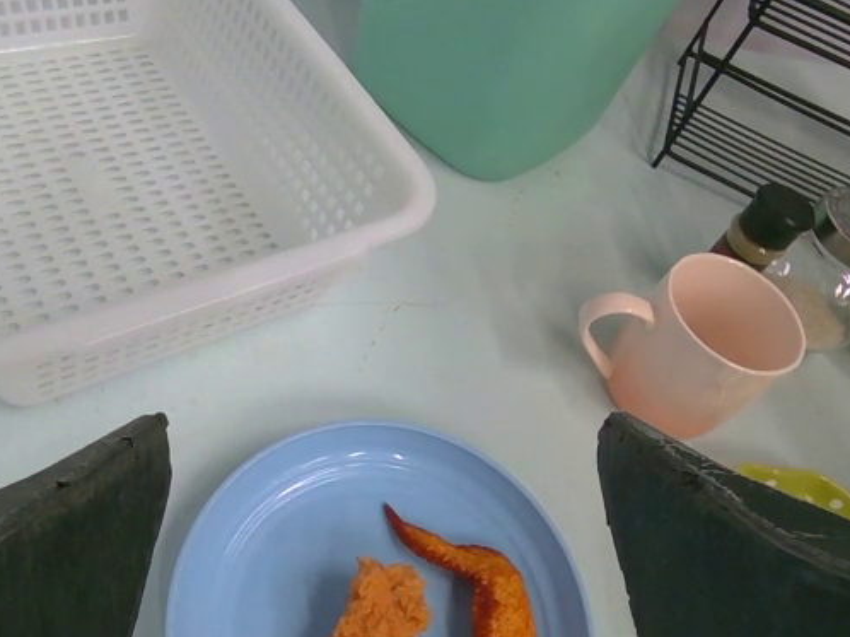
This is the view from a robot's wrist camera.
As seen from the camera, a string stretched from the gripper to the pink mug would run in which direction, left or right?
right

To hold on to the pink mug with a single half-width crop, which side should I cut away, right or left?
left

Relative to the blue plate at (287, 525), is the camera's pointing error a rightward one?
yes

